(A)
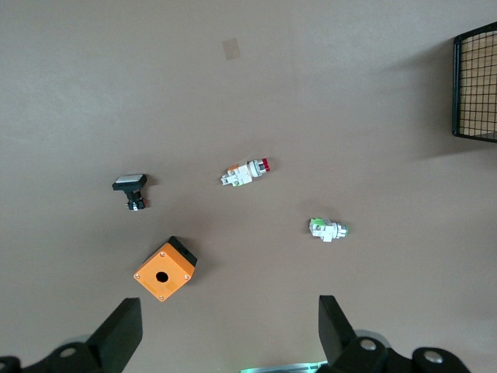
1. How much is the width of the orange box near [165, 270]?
9.8 cm
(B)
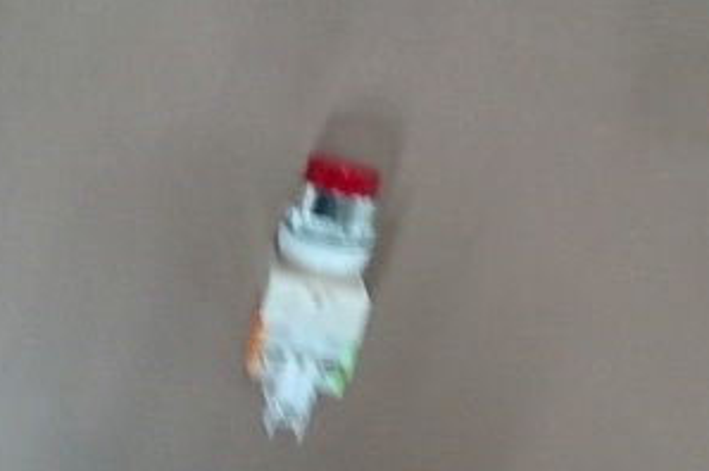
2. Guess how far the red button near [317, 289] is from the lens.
27.1 cm
